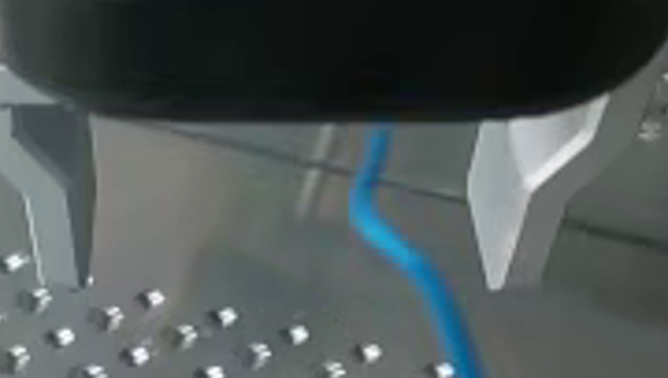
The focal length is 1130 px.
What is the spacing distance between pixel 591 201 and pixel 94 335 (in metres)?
0.17

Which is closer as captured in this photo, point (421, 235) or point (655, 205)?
point (421, 235)

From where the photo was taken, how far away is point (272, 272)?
318 mm

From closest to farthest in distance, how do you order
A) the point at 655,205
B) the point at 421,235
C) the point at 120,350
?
1. the point at 120,350
2. the point at 421,235
3. the point at 655,205

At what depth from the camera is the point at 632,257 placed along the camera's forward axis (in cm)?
35.8

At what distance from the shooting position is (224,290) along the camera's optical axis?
309 millimetres

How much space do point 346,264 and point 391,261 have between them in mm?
14

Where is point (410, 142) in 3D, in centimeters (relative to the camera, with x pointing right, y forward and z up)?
(2.4, 37.1, 1.5)

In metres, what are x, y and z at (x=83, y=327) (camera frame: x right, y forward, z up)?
(-0.065, 0.289, -0.036)

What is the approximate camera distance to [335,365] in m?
0.30

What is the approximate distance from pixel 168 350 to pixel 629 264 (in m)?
0.15

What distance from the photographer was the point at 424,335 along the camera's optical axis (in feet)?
1.03

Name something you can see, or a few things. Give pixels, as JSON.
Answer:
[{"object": "blue cable", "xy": [447, 316]}]

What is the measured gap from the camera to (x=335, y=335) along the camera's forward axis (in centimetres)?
30.8

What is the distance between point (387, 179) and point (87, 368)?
121mm

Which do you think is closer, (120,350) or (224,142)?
(120,350)

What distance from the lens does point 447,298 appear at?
321 mm

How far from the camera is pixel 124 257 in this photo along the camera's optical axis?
30.9 centimetres
